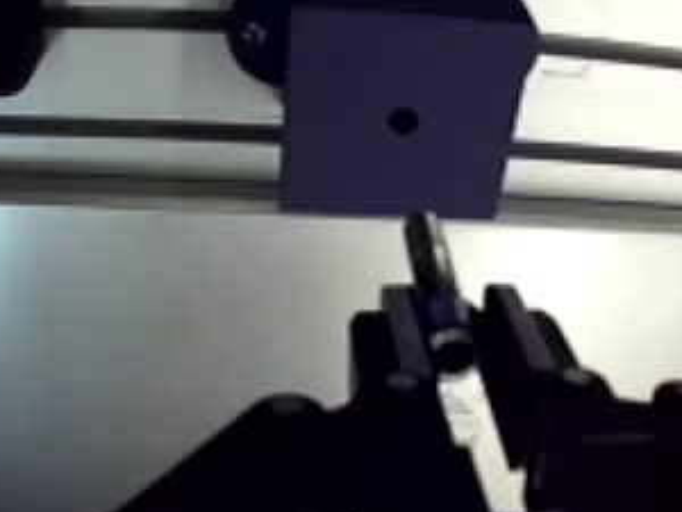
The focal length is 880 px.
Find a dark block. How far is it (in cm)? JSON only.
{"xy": [414, 39], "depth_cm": 25.5}
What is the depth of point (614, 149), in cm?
36.2
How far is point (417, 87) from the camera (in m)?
0.265
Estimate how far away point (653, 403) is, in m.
0.130
